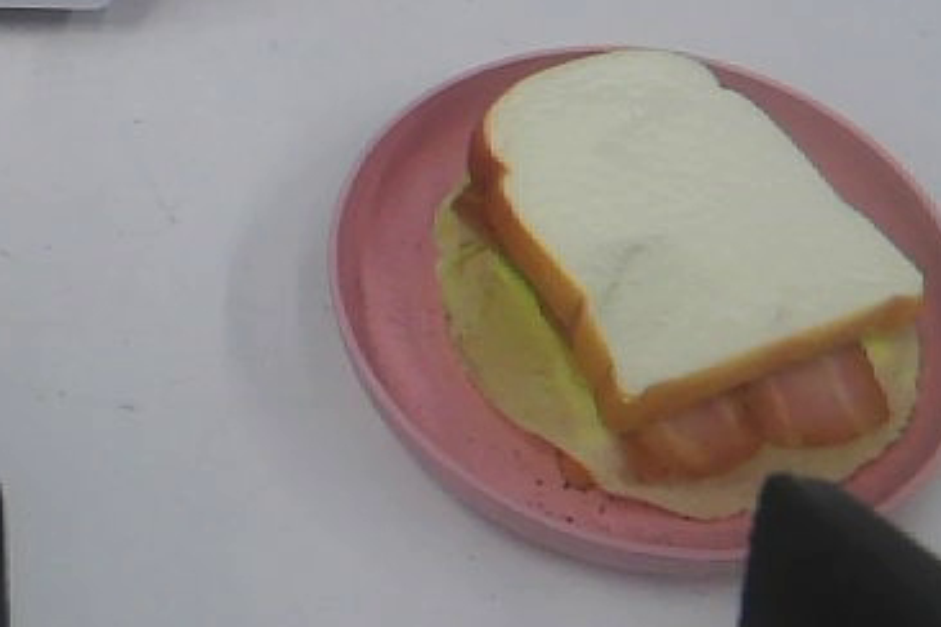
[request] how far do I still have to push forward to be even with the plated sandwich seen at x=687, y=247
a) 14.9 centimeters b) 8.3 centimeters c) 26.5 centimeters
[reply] c) 26.5 centimeters
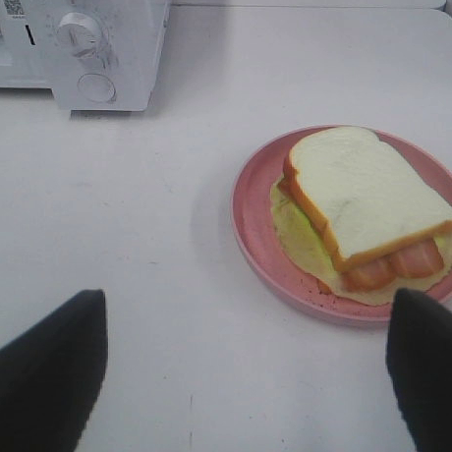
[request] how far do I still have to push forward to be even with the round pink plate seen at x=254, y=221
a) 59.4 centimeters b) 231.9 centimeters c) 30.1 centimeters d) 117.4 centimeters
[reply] c) 30.1 centimeters
